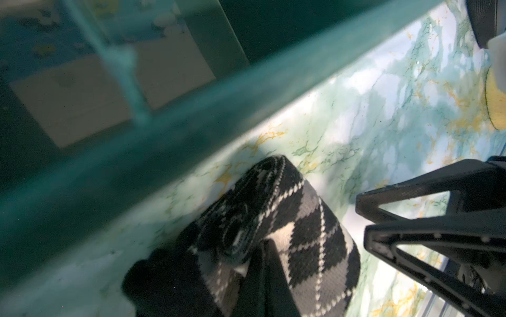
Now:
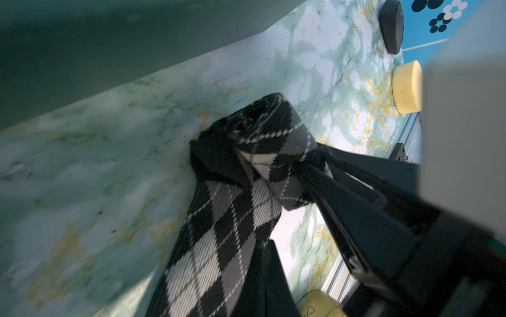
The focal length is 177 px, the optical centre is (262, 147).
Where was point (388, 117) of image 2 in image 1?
[479, 137]
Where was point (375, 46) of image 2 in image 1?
[461, 42]
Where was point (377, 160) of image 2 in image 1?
moved
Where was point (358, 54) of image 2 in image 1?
[436, 58]
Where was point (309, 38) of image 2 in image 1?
[366, 52]
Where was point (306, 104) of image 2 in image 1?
[361, 140]
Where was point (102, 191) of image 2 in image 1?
[98, 292]
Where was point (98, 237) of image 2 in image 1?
out of view
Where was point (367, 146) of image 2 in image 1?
hidden
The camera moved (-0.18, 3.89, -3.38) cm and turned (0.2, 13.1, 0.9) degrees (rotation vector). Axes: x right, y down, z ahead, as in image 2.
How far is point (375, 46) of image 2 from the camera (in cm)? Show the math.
In image 1: (461, 42)
Lens distortion: small, but non-square pixels can throw off triangulation
Estimated depth: about 32.7 cm
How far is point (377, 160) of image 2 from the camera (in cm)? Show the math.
In image 1: it moved, so can't triangulate
Estimated depth: about 9.3 cm
